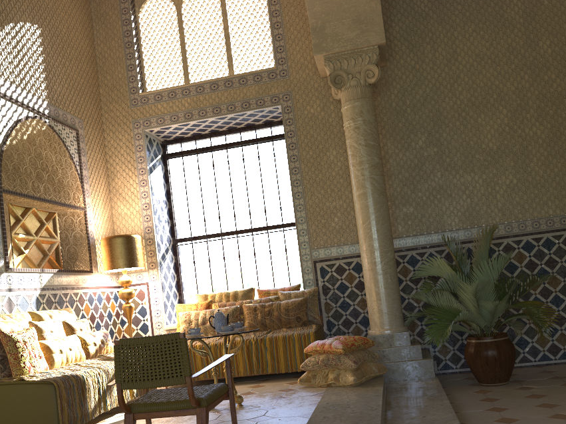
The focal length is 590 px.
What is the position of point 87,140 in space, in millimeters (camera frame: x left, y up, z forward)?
(3724, 1356, 11277)

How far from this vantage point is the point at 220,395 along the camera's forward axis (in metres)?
5.06

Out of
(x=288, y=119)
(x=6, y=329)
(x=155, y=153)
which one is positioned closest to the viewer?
(x=6, y=329)

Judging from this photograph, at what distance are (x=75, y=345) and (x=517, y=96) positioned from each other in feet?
27.8

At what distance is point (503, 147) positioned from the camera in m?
10.6

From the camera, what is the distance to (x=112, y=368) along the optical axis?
803 centimetres

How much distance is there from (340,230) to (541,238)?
3.50 m

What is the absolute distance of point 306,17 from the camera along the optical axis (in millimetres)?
11519

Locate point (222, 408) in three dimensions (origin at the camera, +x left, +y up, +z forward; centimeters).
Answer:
(80, -259, 758)

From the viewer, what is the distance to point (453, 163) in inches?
423

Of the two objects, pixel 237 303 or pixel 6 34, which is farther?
pixel 237 303

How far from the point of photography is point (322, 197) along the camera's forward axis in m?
11.1

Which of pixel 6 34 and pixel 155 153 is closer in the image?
pixel 6 34

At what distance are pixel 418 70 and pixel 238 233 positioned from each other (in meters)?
4.72

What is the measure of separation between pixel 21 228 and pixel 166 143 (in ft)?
14.0

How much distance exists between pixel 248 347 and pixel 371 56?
5.29 m

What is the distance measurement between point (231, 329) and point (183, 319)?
3.26 meters

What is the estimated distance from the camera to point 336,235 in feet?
35.9

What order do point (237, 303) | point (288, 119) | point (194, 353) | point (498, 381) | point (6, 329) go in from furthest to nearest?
point (288, 119)
point (237, 303)
point (194, 353)
point (498, 381)
point (6, 329)

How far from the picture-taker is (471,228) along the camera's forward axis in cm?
1054

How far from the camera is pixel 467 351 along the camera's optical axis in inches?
355

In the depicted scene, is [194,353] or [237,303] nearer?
[194,353]

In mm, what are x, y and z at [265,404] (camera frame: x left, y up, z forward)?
(225, -2514, 7529)
